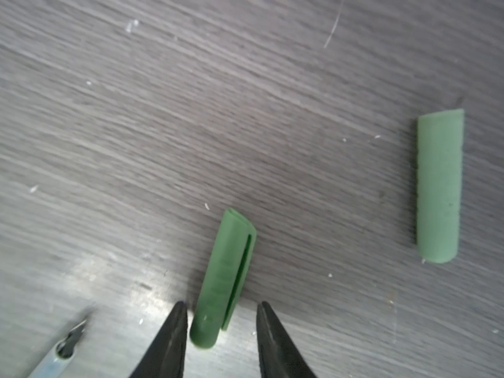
Question: If someone said the green pen cap at [224, 272] is to the right of the pale green cap at [438, 186] in this photo, would they be right?
Answer: No.

Question: Which way would a fan aimed from the pale green cap at [438, 186] at the green pen cap at [224, 272] push the air, right or left as seen by the camera?
Answer: Left.

